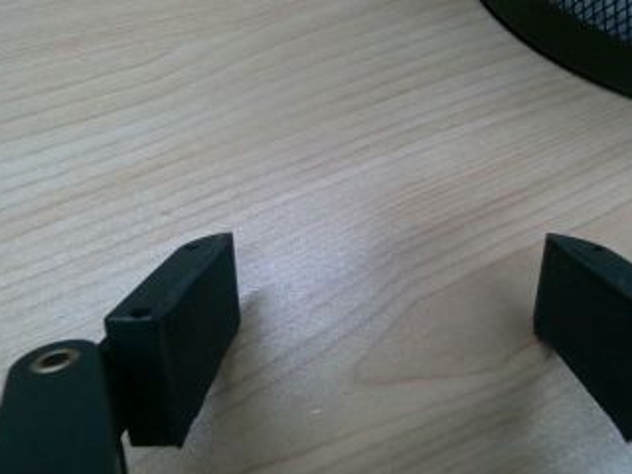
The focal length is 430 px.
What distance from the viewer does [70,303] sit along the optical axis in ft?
0.43

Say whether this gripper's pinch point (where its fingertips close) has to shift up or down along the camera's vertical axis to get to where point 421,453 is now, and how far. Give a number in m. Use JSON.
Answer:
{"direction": "down", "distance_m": 0.047}

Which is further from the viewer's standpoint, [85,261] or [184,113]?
[184,113]

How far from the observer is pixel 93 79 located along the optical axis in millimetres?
181

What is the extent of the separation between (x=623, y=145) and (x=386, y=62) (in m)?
0.10

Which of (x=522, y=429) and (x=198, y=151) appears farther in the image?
(x=198, y=151)

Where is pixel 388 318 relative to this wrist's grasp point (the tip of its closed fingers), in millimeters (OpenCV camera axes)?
(4, 16, 11)

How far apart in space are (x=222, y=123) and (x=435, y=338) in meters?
0.11

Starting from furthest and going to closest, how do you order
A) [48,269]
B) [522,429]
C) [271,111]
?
[271,111] > [48,269] > [522,429]

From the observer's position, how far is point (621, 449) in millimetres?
103

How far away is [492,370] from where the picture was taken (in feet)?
0.38

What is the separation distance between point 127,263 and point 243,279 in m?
0.04

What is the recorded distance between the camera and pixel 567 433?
0.346 feet

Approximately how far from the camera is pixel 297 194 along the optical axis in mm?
147

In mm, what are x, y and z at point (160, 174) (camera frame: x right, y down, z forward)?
(-54, -22, 155)

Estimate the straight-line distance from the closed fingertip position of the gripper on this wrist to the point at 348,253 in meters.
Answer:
0.02

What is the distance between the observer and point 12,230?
0.482 ft

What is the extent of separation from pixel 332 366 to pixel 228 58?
0.14 meters

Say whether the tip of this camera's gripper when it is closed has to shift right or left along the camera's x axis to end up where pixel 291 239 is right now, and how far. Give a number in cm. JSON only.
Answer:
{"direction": "left", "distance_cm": 2.5}

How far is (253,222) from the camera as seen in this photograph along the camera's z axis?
0.469ft

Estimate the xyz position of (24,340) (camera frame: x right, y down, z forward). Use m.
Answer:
(-0.083, 0.030, 0.128)

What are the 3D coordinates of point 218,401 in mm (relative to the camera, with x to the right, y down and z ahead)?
(-26, 44, 116)

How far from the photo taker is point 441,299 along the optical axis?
4.94 inches

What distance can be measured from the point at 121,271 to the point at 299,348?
6.1 centimetres

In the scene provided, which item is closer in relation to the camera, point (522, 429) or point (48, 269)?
point (522, 429)

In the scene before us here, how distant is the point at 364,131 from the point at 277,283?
0.07 metres

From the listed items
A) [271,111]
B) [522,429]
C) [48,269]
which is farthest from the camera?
[271,111]
